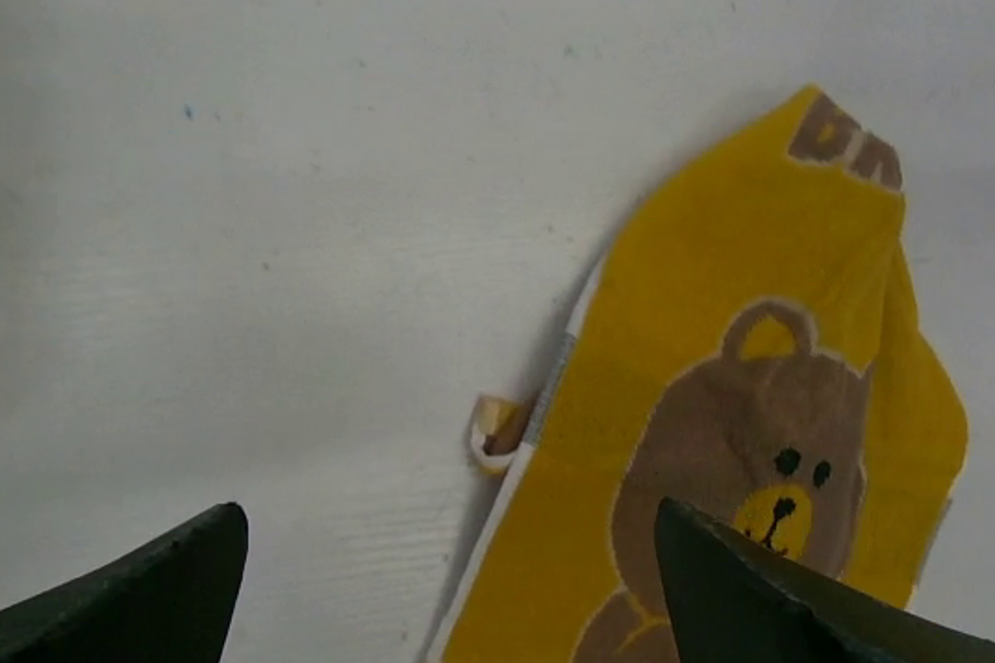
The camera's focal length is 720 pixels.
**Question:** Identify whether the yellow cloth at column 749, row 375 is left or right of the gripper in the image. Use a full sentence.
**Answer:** In the photo, the yellow cloth at column 749, row 375 is found to the right of the gripper.

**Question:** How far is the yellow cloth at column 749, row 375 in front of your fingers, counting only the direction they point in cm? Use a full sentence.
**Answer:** The remaining forward travel before the fingers are even with the yellow cloth at column 749, row 375 is 13.0 centimeters.

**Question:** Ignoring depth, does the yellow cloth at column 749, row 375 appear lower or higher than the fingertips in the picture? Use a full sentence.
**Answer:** The yellow cloth at column 749, row 375 is higher in the picture.

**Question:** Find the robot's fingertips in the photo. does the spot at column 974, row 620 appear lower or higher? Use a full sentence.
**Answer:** In the photo, the spot at column 974, row 620 appears lower than the robot's fingertips.

